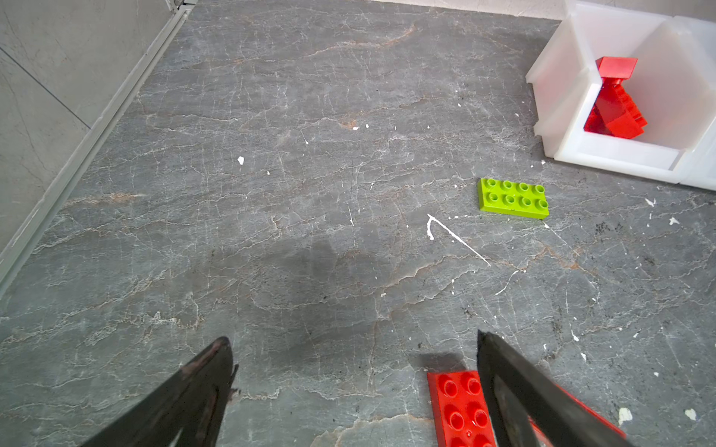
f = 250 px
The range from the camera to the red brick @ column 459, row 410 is 6.4 in.
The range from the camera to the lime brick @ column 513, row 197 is 9.6 in.
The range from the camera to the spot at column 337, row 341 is 7.7 in.
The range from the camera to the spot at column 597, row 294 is 8.7 in.
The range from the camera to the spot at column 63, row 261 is 8.4 in.
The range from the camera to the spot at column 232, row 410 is 6.8 in.
